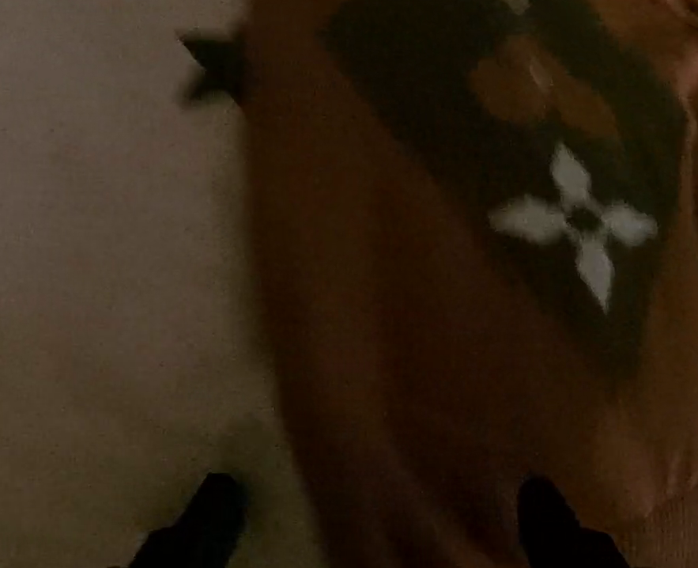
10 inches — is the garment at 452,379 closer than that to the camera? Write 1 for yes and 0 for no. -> 1
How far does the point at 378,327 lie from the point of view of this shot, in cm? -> 13.2 centimetres.
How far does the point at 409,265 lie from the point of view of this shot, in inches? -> 5.4 inches.
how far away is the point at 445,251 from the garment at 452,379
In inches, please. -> 1.5 inches.
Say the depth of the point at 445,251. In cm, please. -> 14.0 centimetres.
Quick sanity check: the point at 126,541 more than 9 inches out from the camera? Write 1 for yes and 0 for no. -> 0
